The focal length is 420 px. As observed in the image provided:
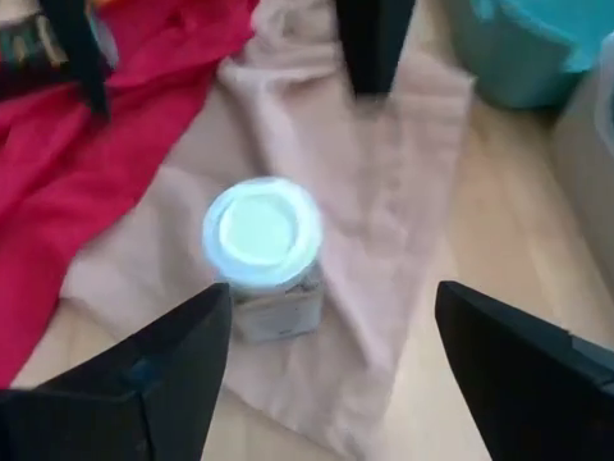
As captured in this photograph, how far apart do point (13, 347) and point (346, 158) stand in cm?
23.3

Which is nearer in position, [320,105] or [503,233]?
[503,233]

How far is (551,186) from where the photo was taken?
0.286 metres

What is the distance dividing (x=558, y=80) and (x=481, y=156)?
0.211ft

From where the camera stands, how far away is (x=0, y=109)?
279 mm

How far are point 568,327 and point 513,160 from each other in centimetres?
11.6

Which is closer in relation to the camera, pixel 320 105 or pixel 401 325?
pixel 401 325

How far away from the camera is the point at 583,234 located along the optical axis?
0.270 m

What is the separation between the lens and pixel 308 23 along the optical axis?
0.325m

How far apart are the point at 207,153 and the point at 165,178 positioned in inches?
1.34

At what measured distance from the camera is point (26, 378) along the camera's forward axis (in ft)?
0.753

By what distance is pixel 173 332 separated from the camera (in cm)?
7.6

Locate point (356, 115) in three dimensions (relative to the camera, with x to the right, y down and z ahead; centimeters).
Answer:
(3.5, -8.2, 30.0)

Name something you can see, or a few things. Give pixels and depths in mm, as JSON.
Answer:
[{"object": "white-capped jar", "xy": [260, 254], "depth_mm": 148}, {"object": "tan cloth", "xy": [398, 192], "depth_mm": 273}]

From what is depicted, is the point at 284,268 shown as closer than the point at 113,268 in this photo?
Yes

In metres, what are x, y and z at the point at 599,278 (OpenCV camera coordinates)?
(0.180, 0.029, 0.258)

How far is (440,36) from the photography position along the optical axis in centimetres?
34.4

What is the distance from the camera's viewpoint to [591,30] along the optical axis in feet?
1.134
